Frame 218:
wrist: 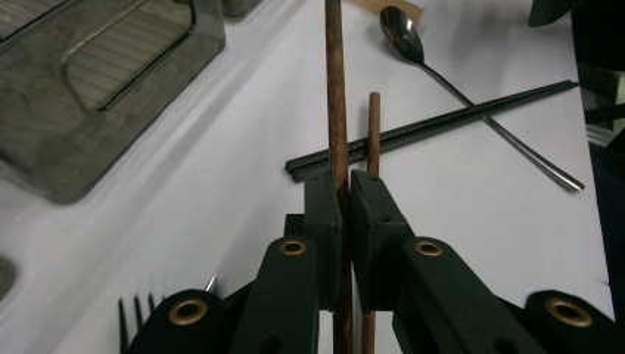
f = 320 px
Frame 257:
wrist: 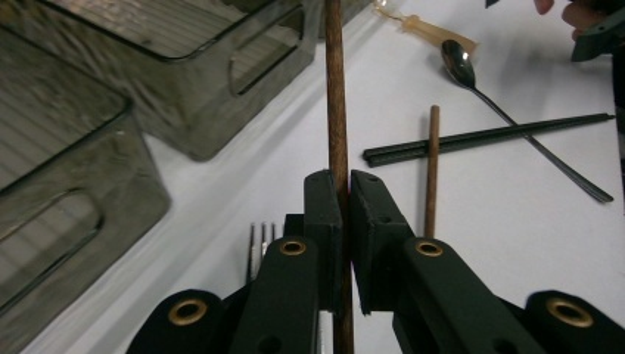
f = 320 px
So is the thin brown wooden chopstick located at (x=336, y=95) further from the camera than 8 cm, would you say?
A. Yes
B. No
A
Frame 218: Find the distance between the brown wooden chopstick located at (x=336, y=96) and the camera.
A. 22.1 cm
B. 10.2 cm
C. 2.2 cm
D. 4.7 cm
B
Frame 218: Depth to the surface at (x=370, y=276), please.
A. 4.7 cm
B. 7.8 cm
B
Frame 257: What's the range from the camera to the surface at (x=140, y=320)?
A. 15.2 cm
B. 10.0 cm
A
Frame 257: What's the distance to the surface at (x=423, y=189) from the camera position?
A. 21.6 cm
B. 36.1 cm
A
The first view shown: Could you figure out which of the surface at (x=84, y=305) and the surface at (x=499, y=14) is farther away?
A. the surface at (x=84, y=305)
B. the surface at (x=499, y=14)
B
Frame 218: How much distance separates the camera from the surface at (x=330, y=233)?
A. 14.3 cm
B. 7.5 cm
B
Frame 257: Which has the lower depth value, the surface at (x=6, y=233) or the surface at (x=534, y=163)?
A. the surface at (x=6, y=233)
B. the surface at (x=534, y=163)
A
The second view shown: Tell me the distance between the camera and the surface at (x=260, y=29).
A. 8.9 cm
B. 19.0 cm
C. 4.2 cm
B
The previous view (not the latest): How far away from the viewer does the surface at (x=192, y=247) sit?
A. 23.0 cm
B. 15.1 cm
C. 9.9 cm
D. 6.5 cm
B
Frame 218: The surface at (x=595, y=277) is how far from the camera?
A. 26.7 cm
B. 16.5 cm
B
